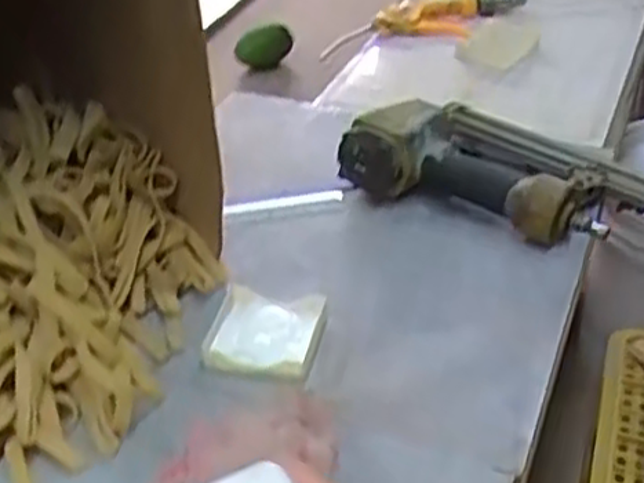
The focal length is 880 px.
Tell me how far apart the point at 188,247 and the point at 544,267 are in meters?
0.27

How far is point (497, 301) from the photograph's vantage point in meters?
0.64

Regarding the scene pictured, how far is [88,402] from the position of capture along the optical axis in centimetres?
56.3

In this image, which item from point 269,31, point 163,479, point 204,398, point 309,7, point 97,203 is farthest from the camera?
point 309,7

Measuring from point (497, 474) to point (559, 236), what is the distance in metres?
0.23

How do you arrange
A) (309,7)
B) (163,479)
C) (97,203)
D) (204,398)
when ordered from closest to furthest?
(163,479), (204,398), (97,203), (309,7)

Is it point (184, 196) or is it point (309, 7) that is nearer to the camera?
point (184, 196)

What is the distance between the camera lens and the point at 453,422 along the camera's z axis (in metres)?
0.56

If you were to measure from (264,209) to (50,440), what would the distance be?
283mm

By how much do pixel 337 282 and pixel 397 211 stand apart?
0.351 ft

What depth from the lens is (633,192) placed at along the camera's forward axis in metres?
0.73

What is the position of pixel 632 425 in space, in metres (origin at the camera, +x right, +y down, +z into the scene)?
(0.360, 0.214, 1.023)

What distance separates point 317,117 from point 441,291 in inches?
11.01

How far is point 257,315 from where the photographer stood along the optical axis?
631 mm

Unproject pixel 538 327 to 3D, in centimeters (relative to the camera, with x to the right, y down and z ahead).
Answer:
(15.0, 6.0, 61.0)

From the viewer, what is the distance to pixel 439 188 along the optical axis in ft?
2.38

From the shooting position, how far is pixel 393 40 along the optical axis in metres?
1.02

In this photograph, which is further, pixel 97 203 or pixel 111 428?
pixel 97 203

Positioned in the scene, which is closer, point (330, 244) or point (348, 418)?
point (348, 418)

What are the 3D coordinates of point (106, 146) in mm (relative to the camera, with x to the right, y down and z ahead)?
(-170, -75, 691)

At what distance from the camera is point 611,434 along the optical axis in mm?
1022

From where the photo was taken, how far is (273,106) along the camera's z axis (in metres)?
0.89

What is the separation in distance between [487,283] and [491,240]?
4.6 cm
